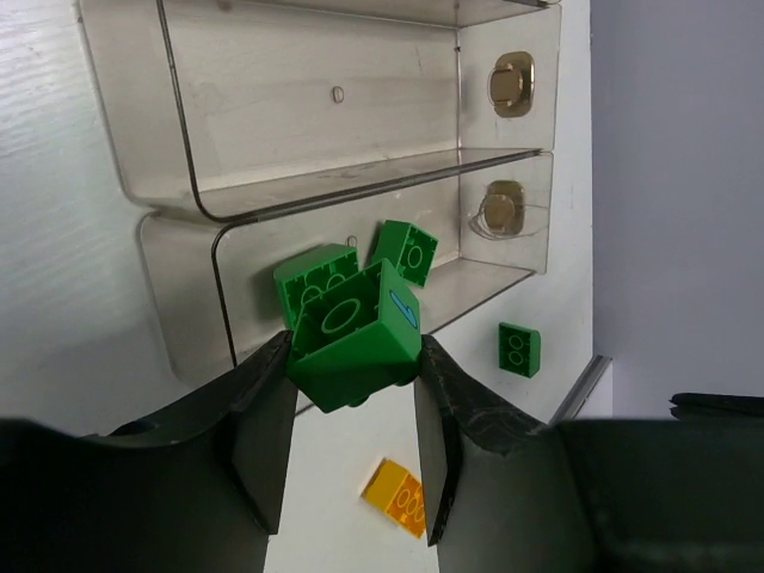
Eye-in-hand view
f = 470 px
### Which side of the green lego at (356, 345), right or left as the camera sees it, would you poke so that it slides closer to the small green brick at (518, 343)?
A. left
B. right
A. left

### From the camera's view, the space between the green lego at (356, 345) and the small green brick at (518, 343) lies on which side of the green lego at (356, 345), left or right?
A. right
B. left
A. right

### Suppose a depth-based mist overlay is applied to the picture. Which of the small green brick at (518, 343) or the green lego at (356, 345) would be hidden less by the mist?
A. the small green brick
B. the green lego
B. the green lego

